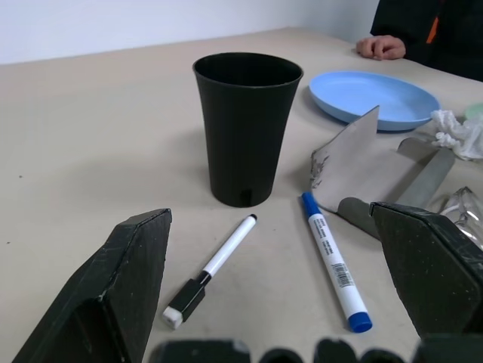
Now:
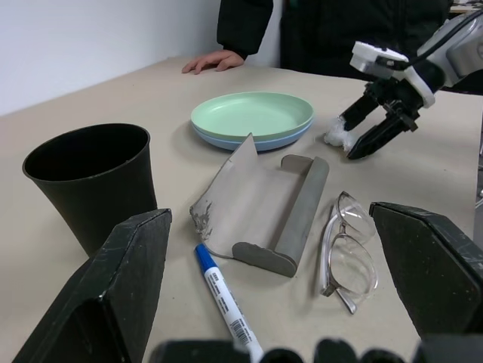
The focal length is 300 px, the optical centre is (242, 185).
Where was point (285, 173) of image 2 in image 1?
[401, 157]
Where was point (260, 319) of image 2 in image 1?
[357, 272]
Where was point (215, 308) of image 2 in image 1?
[315, 249]
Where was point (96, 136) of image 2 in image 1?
[249, 62]
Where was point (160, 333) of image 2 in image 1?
[261, 252]
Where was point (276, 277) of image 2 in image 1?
[375, 242]
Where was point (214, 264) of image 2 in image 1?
[319, 212]
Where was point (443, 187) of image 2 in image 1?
out of view
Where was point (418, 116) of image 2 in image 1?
out of view
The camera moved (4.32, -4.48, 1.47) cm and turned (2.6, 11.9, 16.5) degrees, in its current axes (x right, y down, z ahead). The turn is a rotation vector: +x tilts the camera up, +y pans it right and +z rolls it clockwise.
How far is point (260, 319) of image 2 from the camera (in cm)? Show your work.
Same point in image 1: (357, 272)
Lens distortion: small
Without the rotation = (357, 272) rotated by (-2.6, -11.9, -16.5) degrees = (312, 255)
Shift in y = 255 - 319 = -64 px
Pixels from centre = 255 - 185 = 70 px
Depth = (focal length * move down - pixels from centre * move ahead) / shift = (300 * (-4.48) - 70 * 1.47) / (-64) = (-1344 - 102.9) / (-64) = -1446.9 / (-64) = 22.6 cm
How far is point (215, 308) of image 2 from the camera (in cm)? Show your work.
Same point in image 1: (315, 249)
Lens distortion: small
Without the rotation = (315, 249) rotated by (-2.6, -11.9, -16.5) degrees = (269, 247)
Shift in y = 247 - 308 = -61 px
Pixels from centre = 247 - 185 = 62 px
Depth = (focal length * move down - pixels from centre * move ahead) / shift = (300 * (-4.48) - 62 * 1.47) / (-61) = (-1344 - 91.14) / (-61) = -1435.14 / (-61) = 23.5 cm
